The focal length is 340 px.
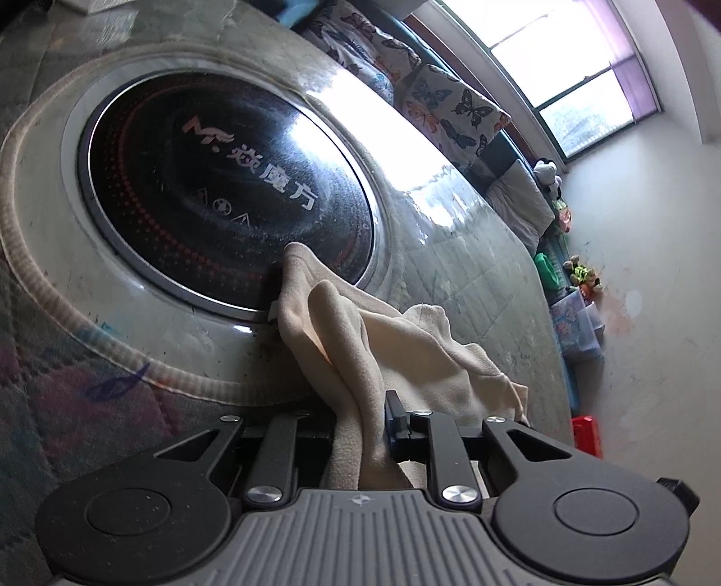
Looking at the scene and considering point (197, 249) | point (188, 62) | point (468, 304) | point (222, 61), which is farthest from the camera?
point (468, 304)

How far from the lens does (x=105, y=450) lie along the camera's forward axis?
0.090 m

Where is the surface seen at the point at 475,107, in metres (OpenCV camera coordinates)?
(0.649, -1.201, 1.581)

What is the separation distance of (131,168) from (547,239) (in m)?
2.688

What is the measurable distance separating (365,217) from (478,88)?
7.513 feet

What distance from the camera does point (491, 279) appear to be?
17.09 inches

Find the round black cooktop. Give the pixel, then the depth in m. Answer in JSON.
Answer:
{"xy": [225, 180], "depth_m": 0.186}

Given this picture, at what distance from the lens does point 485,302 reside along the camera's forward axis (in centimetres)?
38.4

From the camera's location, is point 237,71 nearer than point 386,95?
Yes

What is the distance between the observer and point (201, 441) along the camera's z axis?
0.278ft

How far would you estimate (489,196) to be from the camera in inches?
78.08

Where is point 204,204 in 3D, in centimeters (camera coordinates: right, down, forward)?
(-9.0, -6.4, 16.9)

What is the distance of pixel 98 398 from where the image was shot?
0.095 meters

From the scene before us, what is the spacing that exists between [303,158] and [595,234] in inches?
107.98

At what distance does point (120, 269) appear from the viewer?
0.397 ft

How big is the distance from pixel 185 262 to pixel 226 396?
69mm

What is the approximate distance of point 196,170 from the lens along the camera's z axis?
0.172 m

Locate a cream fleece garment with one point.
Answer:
(361, 343)

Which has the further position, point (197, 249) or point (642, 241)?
point (642, 241)
